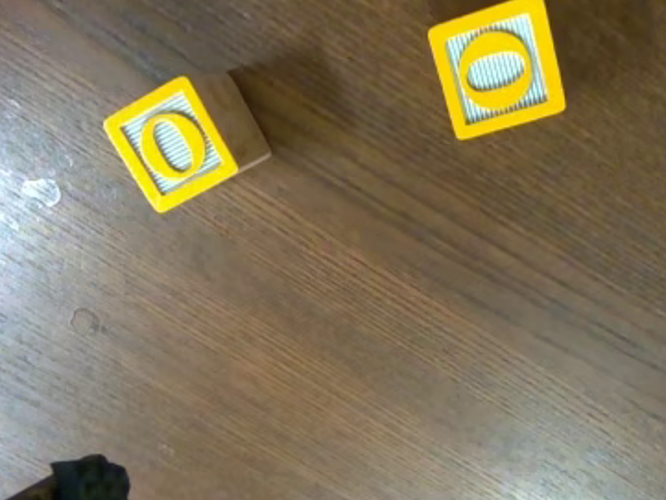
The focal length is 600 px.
> Would the robot find the yellow block @ (x=500, y=98) narrow enough for its fingers, which open to 5.2 cm?
(1) Yes
(2) No
(1) Yes
> Would the yellow block @ (x=500, y=98) need to be nudged right or left to be horizontally centred in the image?
(1) left
(2) right
(1) left
